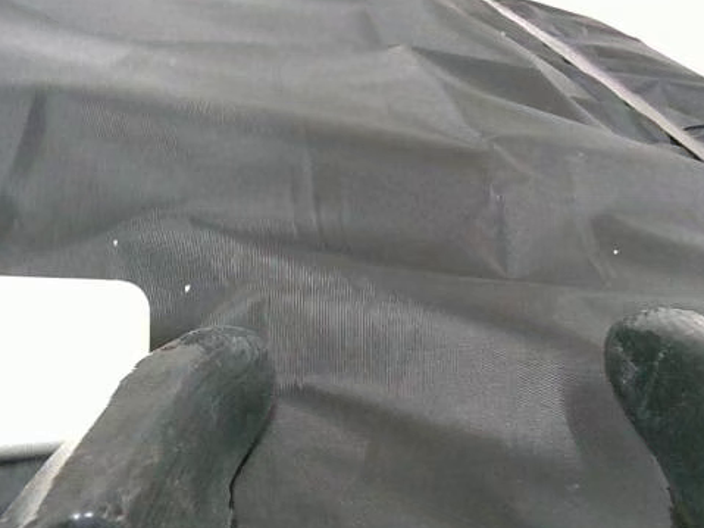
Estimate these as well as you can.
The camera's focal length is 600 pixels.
1. Answer this for the image: the spot at pixel x=332, y=2 closer to the camera than the leg near x=21, y=362?
no
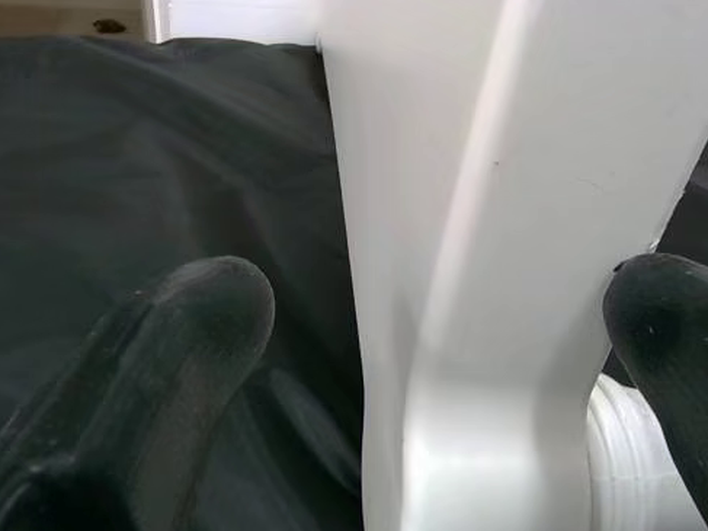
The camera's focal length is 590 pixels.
2. Answer this for the image: the spot at pixel x=620, y=266 closer to the camera than the white bottle near x=457, y=476?
yes
